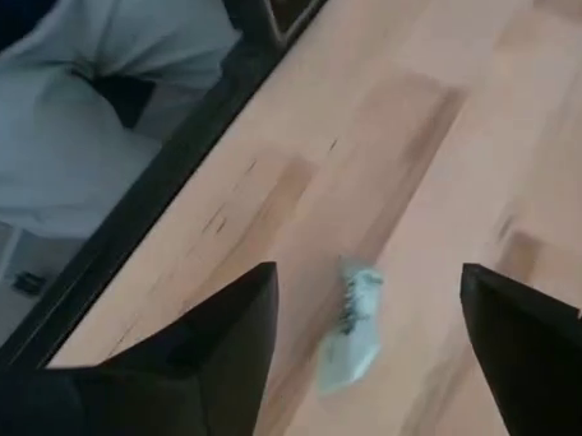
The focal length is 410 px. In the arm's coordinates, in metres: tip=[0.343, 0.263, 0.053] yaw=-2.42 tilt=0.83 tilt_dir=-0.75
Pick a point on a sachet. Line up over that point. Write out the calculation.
Sachet: at (352, 328)
Where the gripper would land: (378, 316)
Error right in the image ≈ -0.009 m
Error up in the image ≈ -0.004 m
Image right, in the arm's axes = (cos(yaw), sin(yaw)) = (cos(-2.42), sin(-2.42)) = (-0.751, -0.661)
Image up, in the arm's axes = (-sin(yaw), cos(yaw)) = (0.661, -0.751)
Move = error right * image right + error up * image up = -0.009 * (-0.751, -0.661) + (-0.004) * (0.661, -0.751) = (0.004, 0.009) m
New position = tip + move = (0.343, 0.263) + (0.004, 0.009) = (0.347, 0.272) m
Length of the move = sqrt(0.004^2 + 0.009^2) = 0.010 m
Lined up before the move (within 0.02 m)? 0.010 < 0.02, so yes
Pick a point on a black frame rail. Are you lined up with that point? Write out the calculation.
Black frame rail: at (164, 195)
Where the gripper would land: (378, 316)
Error right in the image ≈ -0.097 m
Error up in the image ≈ 0.058 m
Image right, in the arm's axes = (cos(yaw), sin(yaw)) = (cos(-2.42), sin(-2.42)) = (-0.751, -0.661)
Image up, in the arm's axes = (-sin(yaw), cos(yaw)) = (0.661, -0.751)
Move = error right * image right + error up * image up = -0.097 * (-0.751, -0.661) + 0.058 * (0.661, -0.751) = (0.111, 0.021) m
New position = tip + move = (0.343, 0.263) + (0.111, 0.021) = (0.454, 0.284) m
Length of the move = sqrt(0.111^2 + 0.021^2) = 0.113 m
Lined up (within 0.02 m)? 0.113 >= 0.02, so no
